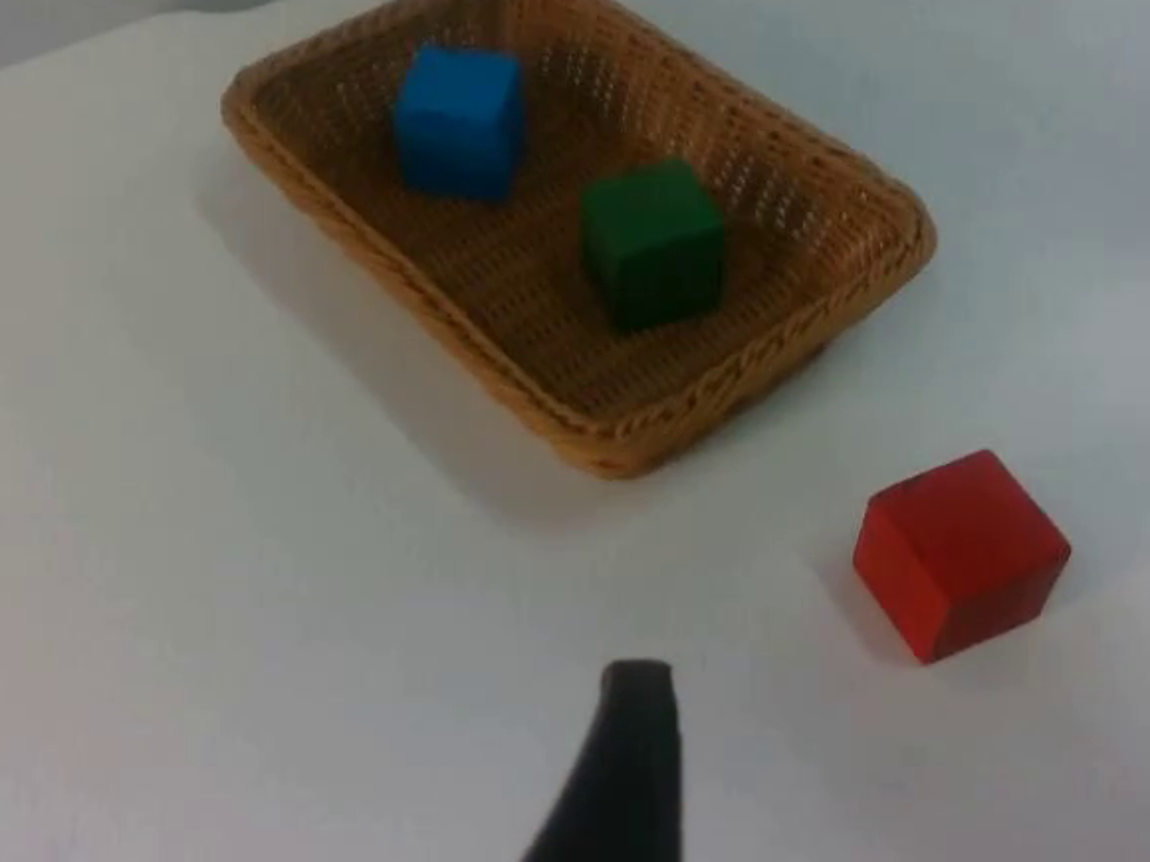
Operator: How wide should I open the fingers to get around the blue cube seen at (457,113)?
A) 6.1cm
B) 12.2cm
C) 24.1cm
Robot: A) 6.1cm
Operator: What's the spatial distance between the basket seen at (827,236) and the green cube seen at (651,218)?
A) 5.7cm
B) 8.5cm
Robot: B) 8.5cm
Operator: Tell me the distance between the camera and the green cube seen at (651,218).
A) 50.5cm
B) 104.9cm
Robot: A) 50.5cm
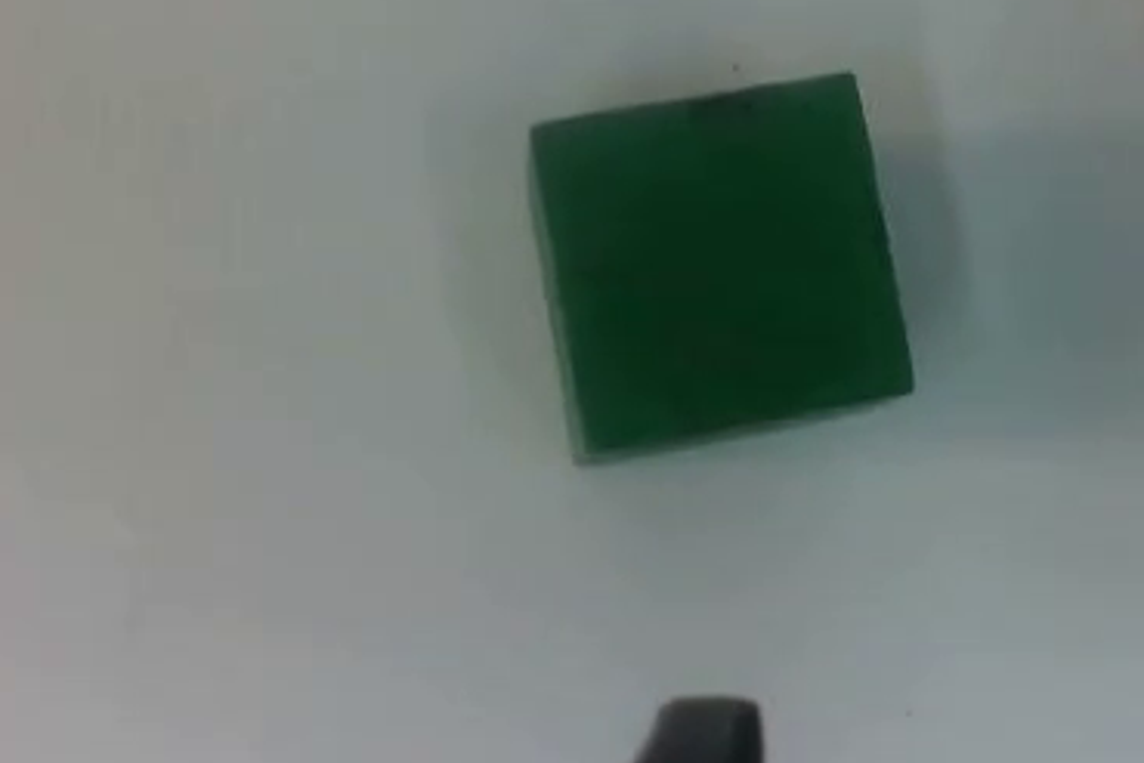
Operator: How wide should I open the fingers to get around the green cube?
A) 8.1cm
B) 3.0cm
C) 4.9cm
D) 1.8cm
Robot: C) 4.9cm
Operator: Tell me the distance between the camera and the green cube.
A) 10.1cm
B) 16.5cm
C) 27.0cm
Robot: C) 27.0cm
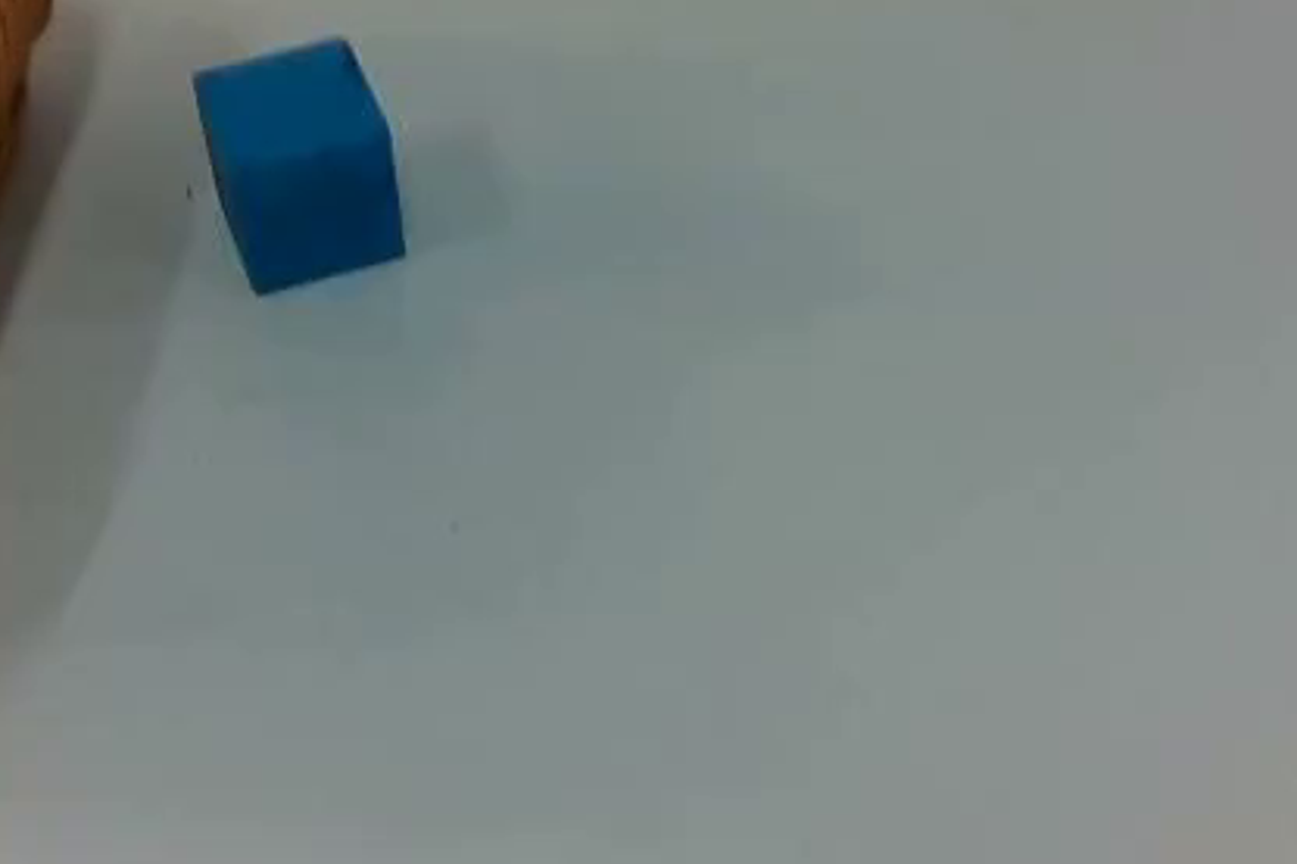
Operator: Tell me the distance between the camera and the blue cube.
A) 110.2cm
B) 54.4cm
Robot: B) 54.4cm
